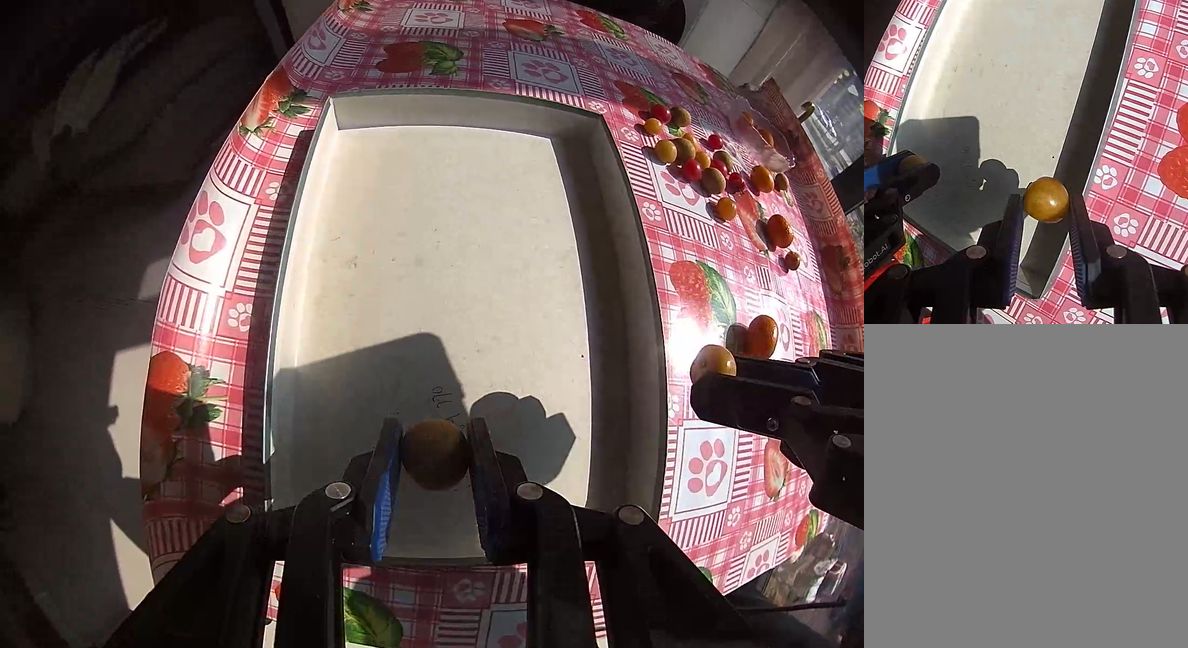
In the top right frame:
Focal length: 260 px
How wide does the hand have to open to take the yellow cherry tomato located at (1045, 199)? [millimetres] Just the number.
20
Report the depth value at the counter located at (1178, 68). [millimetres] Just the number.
188
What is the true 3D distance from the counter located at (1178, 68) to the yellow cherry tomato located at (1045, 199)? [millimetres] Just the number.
156
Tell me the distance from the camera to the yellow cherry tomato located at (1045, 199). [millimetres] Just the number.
112
